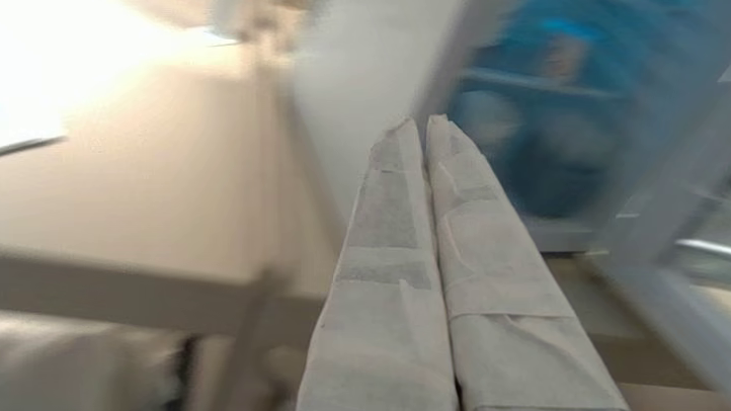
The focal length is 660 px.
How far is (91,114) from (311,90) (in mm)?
260

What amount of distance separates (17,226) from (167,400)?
44.4 centimetres

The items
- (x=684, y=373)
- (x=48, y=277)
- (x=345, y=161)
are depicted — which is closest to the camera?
(x=48, y=277)

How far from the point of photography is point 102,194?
0.673m

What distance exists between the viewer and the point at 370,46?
682 millimetres

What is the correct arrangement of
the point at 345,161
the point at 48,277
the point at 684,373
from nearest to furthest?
1. the point at 48,277
2. the point at 345,161
3. the point at 684,373

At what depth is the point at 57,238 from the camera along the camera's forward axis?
0.614 meters

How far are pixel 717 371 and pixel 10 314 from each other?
0.736 m

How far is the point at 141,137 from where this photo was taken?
30.05 inches

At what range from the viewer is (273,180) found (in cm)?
74.3

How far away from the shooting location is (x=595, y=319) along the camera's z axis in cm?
79.4

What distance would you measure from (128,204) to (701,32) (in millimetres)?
630

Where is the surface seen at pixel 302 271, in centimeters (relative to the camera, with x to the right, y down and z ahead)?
(-6.7, 6.9, 69.5)

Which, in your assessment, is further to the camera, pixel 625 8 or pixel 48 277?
pixel 625 8

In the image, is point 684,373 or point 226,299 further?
point 684,373

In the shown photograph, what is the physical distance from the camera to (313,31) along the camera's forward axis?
817 mm

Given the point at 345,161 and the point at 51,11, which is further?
the point at 51,11

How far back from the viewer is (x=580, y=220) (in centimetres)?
83.7

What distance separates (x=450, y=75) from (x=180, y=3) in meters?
0.625

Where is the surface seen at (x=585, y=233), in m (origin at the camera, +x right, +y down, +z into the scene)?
(0.275, 0.034, 0.828)

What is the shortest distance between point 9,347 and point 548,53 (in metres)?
0.766

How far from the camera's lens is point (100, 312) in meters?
0.644

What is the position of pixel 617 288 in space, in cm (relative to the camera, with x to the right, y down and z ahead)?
(31.8, 10.4, 84.0)
